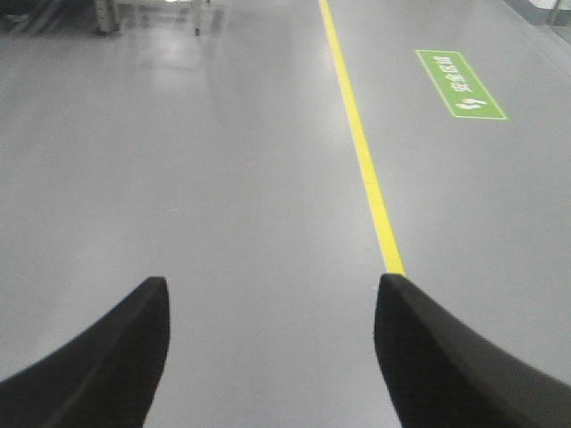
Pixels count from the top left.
Prompt: So which is further, the surface at 132,169 or the surface at 539,90?
Response: the surface at 539,90

Prompt: Judging from the image, how far is the surface at 512,53 from the surface at 132,169? No need to be exact.
Response: roughly 8 ft

Prompt: depth of the surface at 451,48 relative to the surface at 48,378, how much more
No need to be exact.
Response: roughly 9 ft

